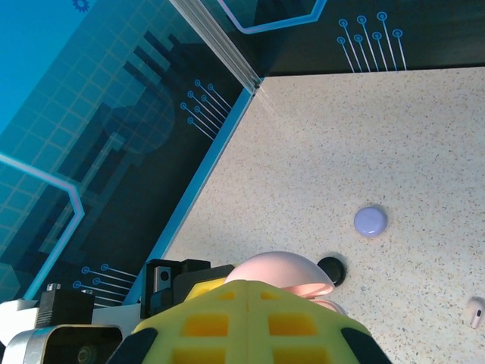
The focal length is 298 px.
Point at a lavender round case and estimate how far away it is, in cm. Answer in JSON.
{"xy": [371, 220], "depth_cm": 46.6}
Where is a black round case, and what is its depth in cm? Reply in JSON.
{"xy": [331, 268], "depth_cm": 47.0}
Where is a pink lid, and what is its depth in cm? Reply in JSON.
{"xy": [280, 271], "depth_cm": 10.9}
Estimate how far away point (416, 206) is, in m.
0.456
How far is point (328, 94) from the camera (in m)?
0.671
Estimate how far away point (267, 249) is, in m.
0.577
